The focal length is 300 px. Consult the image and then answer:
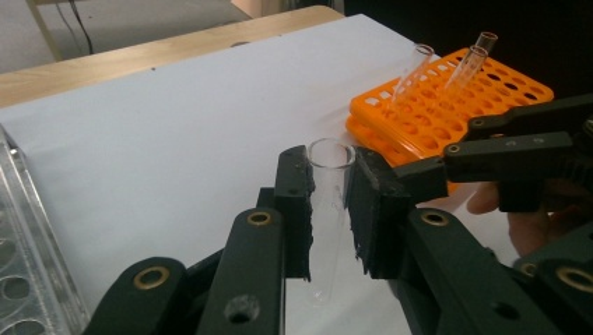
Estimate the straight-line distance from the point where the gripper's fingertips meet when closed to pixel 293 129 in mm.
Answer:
226

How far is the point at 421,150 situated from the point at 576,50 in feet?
2.55

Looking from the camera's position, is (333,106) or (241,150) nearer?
(241,150)

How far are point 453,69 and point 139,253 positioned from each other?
386mm

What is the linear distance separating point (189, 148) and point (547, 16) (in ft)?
3.10

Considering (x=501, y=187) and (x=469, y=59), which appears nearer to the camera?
(x=501, y=187)

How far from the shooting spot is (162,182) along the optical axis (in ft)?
0.88

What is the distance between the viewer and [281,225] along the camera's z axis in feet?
0.24

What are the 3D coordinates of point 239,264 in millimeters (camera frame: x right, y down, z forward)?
(-11, 19, 61)

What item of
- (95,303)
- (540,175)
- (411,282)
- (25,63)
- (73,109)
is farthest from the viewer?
(25,63)

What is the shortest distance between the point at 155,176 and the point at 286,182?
21.8cm

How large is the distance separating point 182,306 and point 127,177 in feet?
0.78

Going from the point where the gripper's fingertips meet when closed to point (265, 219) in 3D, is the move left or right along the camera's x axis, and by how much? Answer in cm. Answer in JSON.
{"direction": "left", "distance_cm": 1.8}

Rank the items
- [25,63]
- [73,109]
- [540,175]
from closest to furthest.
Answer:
[540,175] < [73,109] < [25,63]

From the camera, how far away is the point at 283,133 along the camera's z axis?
1.074ft

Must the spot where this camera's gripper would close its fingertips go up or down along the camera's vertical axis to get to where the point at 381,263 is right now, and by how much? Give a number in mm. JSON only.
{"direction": "down", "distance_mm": 20}

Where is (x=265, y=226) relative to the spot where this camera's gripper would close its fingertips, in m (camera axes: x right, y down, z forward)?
(-0.017, 0.007, -0.041)

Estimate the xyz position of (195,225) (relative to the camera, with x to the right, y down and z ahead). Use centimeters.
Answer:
(-8.1, 4.6, 24.3)

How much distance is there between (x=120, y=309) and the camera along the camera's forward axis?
0.05 meters

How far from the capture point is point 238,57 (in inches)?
16.31

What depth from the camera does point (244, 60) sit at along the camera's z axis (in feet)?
1.35

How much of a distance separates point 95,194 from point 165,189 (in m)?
0.06

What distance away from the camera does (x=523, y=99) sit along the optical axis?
0.34m

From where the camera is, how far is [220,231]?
0.797 ft

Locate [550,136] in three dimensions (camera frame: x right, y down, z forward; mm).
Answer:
(112, -14, 133)

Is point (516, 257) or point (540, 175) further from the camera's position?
point (516, 257)

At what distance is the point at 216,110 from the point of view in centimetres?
33.7
